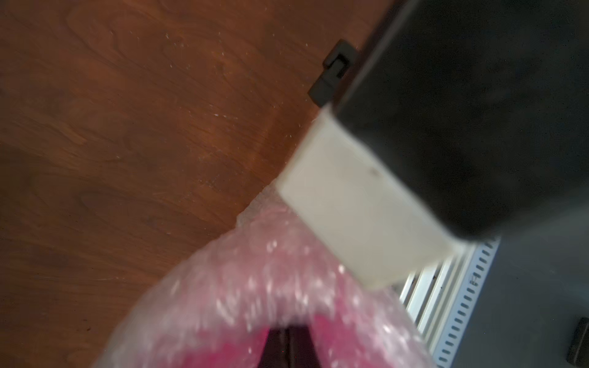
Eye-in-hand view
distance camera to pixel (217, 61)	0.196 m
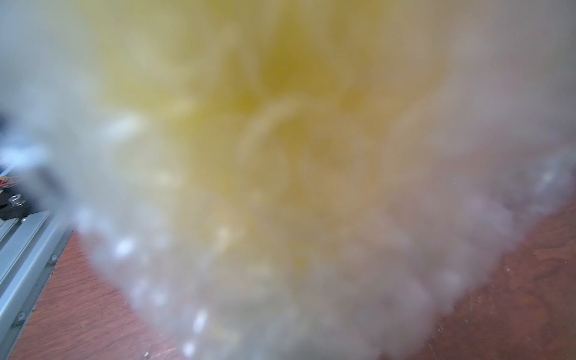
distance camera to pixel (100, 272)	0.157 m
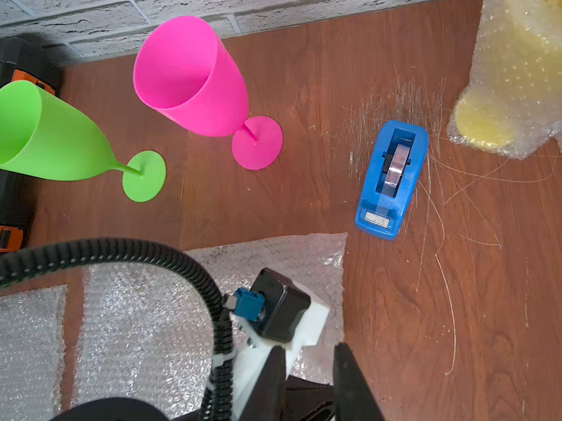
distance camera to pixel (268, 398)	0.078 m
